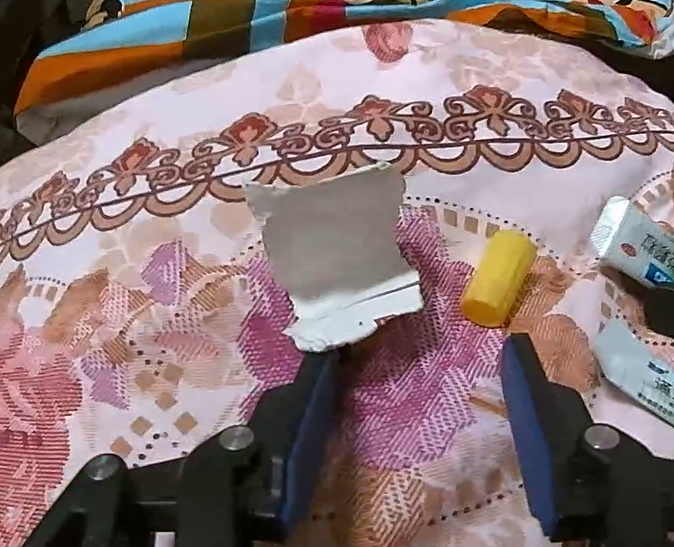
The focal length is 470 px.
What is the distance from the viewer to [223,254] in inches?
5.48

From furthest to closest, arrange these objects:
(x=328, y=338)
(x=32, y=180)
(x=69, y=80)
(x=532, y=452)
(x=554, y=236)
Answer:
(x=69, y=80) > (x=32, y=180) > (x=554, y=236) > (x=328, y=338) > (x=532, y=452)

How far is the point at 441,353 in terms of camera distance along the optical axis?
0.122m

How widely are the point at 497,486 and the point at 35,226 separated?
18.8 centimetres

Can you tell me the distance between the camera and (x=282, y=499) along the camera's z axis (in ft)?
0.224

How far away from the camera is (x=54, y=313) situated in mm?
134

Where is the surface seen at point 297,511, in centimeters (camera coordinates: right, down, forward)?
(-0.8, 4.0, 7.1)

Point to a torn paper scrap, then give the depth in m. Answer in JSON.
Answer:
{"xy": [333, 267], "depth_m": 0.125}

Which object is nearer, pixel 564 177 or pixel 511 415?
pixel 511 415

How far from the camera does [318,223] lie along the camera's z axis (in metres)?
0.117

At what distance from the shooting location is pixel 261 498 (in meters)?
0.068

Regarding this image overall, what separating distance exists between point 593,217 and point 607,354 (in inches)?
2.35

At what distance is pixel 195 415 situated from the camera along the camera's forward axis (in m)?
0.111

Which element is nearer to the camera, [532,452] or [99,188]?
[532,452]

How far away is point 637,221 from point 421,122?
87 mm

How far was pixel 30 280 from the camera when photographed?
0.146m

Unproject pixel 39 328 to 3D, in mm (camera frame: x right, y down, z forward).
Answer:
(-100, 20, 132)

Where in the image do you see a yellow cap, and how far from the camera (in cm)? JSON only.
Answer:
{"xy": [498, 273], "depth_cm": 12.9}

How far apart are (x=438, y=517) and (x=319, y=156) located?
0.118 meters
